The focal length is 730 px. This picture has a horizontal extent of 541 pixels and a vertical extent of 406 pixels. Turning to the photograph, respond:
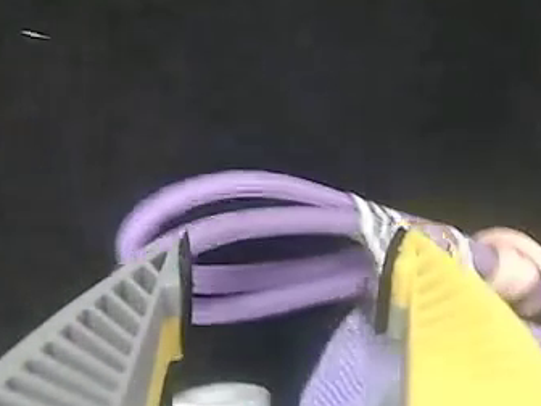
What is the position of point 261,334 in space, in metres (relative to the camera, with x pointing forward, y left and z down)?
(0.173, 0.002, 0.030)

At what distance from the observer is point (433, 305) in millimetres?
114

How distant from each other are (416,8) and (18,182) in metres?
0.107

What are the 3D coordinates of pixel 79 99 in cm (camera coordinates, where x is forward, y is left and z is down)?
(16.7, 4.4, -2.4)

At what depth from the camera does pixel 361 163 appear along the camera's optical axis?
0.596 ft

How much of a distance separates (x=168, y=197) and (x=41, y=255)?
0.031 meters

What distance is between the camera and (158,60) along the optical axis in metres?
0.173

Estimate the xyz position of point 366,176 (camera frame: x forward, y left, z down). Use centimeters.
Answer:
(18.1, -2.4, -0.7)

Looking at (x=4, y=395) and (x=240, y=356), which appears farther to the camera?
(x=240, y=356)

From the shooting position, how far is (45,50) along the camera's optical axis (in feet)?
0.546

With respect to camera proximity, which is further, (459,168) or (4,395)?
(459,168)

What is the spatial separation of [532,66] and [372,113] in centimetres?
4.6

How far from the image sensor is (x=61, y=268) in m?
0.165

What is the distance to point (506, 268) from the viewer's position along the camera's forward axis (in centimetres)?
17.1

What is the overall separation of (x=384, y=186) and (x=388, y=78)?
1.09 inches

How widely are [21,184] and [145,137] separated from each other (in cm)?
2.9

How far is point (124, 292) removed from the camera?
118 millimetres

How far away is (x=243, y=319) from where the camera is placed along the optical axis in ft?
0.562

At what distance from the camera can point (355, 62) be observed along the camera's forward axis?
0.183 metres

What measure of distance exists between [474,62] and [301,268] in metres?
0.071
